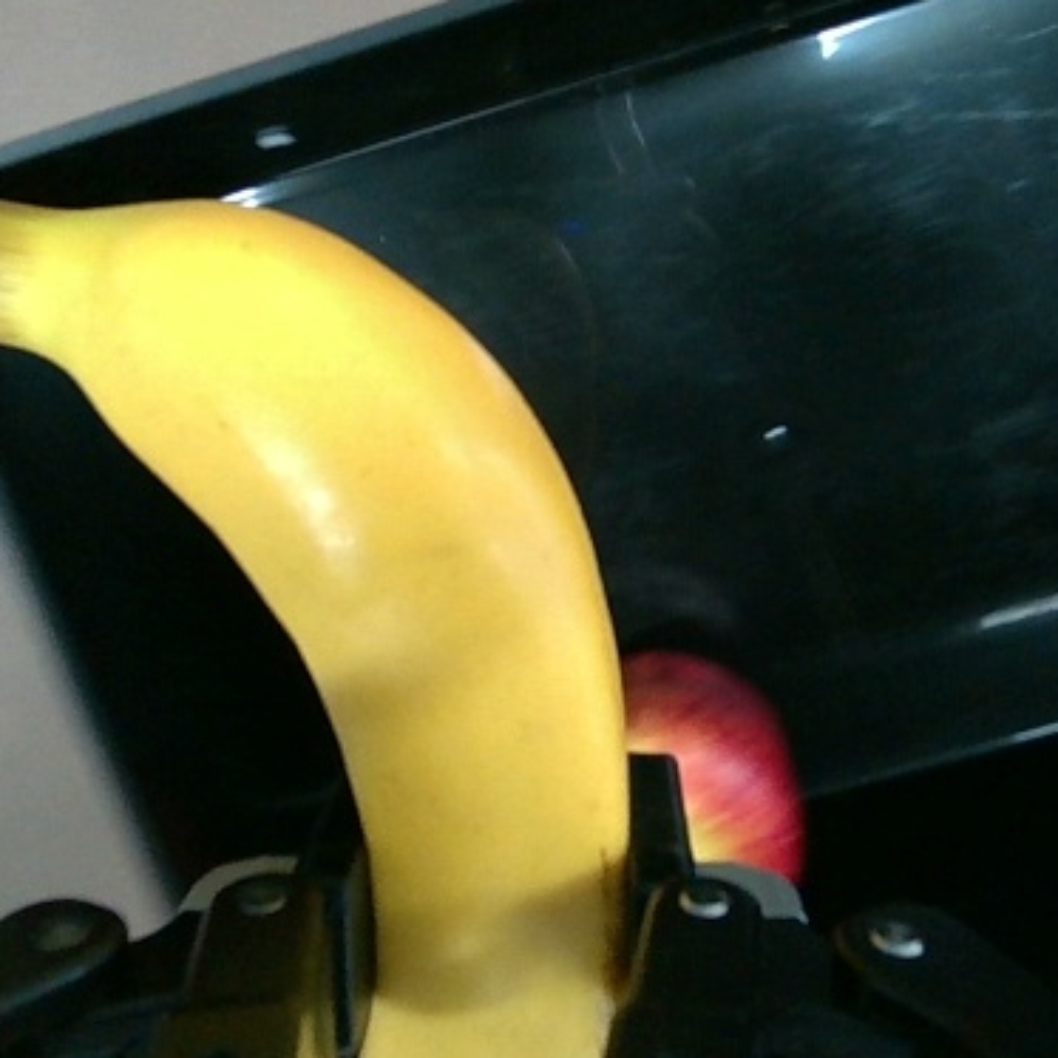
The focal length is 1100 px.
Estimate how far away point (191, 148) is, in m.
0.231
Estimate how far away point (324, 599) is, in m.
0.125
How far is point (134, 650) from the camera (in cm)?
25.5
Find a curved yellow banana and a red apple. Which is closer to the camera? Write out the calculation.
Curved yellow banana: pixel (364, 460), depth ≈ 12.3 cm
Red apple: pixel (693, 710), depth ≈ 27.9 cm
Depths: 12.3 < 27.9
Answer: curved yellow banana
